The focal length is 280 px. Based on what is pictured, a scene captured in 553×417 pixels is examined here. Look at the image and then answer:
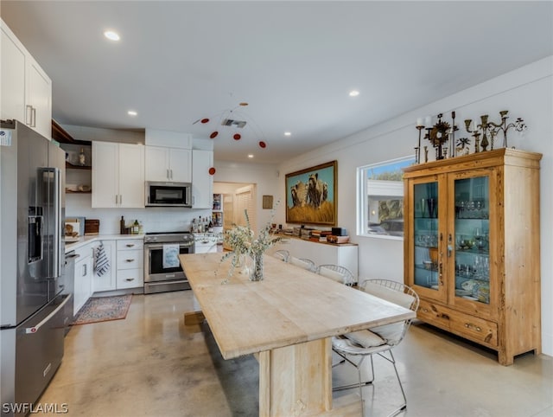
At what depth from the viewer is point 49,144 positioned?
6.79 feet

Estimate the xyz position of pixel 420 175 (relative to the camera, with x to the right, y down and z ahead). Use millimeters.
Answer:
(1651, -382, 3256)

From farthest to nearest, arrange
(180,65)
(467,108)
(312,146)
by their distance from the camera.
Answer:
(312,146) → (467,108) → (180,65)

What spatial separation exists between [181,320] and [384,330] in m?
2.45

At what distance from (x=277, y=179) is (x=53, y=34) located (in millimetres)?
5937

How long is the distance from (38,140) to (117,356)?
1.91 m

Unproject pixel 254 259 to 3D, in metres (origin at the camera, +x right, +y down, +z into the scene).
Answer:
(-0.17, 0.41, 2.25)

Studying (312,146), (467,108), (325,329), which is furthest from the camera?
(312,146)

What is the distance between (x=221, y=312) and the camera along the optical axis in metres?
1.54

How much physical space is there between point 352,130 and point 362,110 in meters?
0.94

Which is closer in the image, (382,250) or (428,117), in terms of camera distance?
(428,117)

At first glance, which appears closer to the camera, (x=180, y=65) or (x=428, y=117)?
(x=180, y=65)

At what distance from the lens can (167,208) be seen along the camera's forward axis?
527cm

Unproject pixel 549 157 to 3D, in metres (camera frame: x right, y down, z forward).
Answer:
(2.50, -0.46, 2.61)

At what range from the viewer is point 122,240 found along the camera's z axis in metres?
4.44

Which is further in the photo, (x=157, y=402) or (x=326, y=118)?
(x=326, y=118)

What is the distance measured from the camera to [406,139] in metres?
3.99

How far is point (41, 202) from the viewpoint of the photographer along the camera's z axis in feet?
6.21

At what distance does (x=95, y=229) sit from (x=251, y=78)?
3719 millimetres

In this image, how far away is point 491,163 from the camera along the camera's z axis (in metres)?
2.55

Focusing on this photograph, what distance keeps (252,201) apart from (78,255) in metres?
4.90

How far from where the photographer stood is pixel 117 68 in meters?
2.76

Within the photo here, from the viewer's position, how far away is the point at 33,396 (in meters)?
1.84
